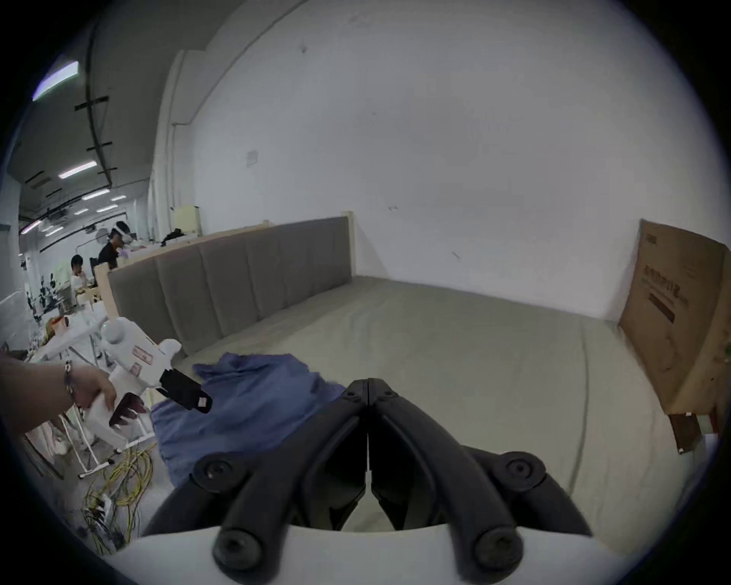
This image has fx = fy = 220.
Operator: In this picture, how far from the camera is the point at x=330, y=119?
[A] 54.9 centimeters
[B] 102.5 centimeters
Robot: B
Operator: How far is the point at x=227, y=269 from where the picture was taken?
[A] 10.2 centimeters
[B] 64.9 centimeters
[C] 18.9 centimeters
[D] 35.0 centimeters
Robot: B
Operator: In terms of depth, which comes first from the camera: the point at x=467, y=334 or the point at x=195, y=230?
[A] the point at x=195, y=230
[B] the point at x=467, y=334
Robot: B
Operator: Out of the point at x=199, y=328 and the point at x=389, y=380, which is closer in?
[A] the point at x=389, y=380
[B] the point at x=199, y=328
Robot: A
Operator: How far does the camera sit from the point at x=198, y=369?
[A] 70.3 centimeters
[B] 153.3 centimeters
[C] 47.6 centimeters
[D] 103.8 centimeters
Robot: C
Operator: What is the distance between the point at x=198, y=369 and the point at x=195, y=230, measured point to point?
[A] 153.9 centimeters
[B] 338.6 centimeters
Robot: B
